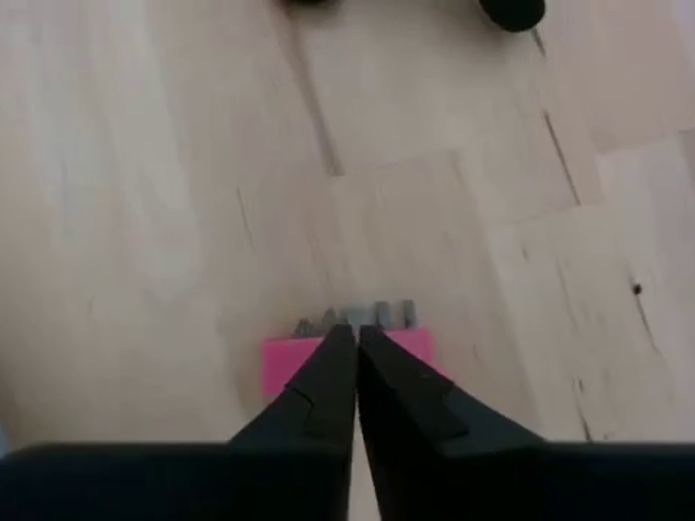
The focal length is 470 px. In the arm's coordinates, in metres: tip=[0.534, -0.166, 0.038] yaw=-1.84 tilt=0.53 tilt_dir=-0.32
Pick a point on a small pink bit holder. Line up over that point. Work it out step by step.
Small pink bit holder: at (283, 361)
Where the gripper would land: (340, 343)
Error right in the image ≈ -0.018 m
Error up in the image ≈ -0.005 m
Image right, in the arm's axes = (cos(yaw), sin(yaw)) = (cos(-1.84), sin(-1.84)) = (-0.266, -0.964)
Image up, in the arm's axes = (-sin(yaw), cos(yaw)) = (0.964, -0.266)
Move = error right × image right + error up × image up = -0.018 × (-0.266, -0.964) + (-0.005) × (0.964, -0.266) = (0.000, 0.019) m
Target = tip + move = (0.534, -0.166) + (0.000, 0.019) = (0.534, -0.147) m
Length of the move = √(0.000² + 0.019²) = 0.019 m
Lined up before moving (within 0.02 m)? 0.019 < 0.02, so yes
